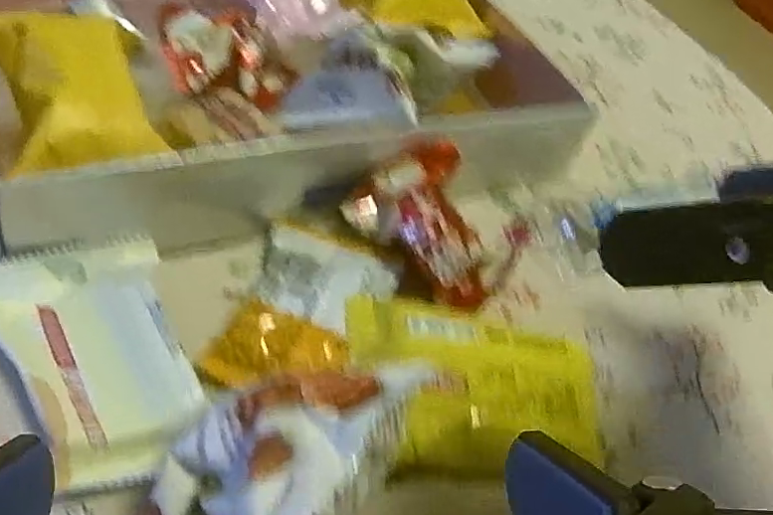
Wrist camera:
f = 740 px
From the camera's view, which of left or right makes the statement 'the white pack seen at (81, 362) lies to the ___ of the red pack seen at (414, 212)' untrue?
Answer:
Right
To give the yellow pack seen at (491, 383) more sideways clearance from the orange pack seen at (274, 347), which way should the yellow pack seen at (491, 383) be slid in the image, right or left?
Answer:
Right
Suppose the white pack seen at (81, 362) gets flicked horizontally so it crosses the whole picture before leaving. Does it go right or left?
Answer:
Right
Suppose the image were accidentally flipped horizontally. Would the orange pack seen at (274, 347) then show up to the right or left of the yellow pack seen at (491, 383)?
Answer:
Right
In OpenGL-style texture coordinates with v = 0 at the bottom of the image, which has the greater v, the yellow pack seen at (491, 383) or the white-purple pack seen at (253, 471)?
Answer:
The yellow pack
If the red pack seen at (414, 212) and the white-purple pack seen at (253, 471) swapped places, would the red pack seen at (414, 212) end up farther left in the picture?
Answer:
Yes
